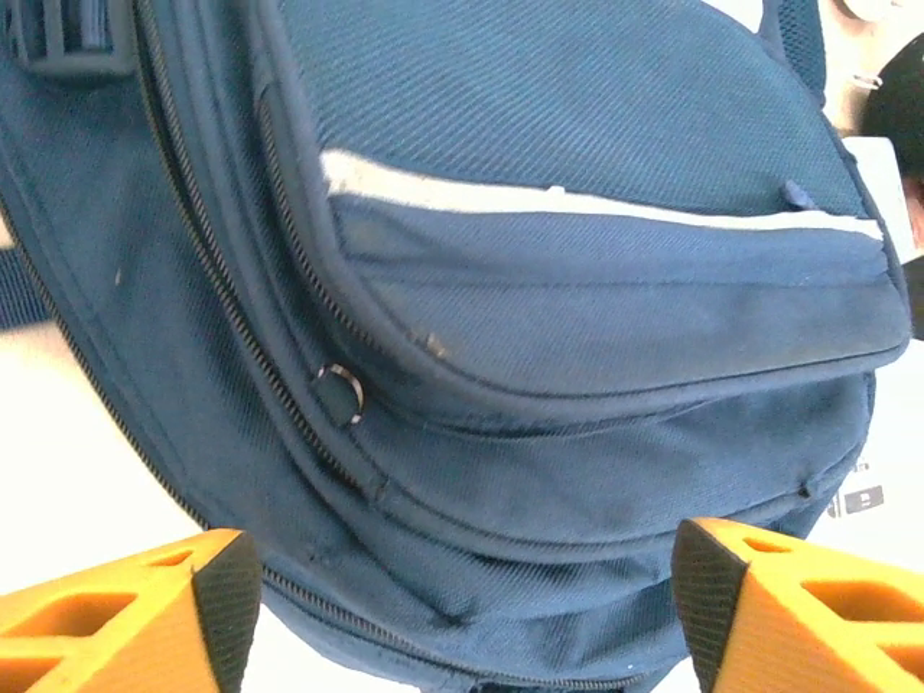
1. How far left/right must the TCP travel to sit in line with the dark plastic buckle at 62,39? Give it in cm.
left 10.0
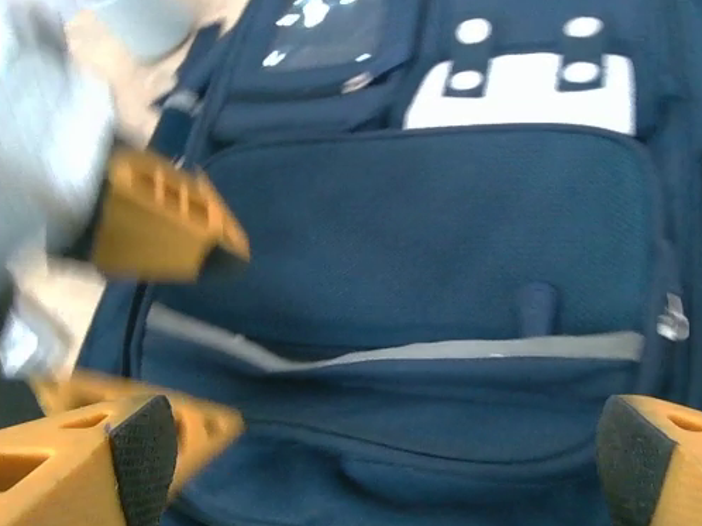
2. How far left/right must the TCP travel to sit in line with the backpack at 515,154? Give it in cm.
right 5.7
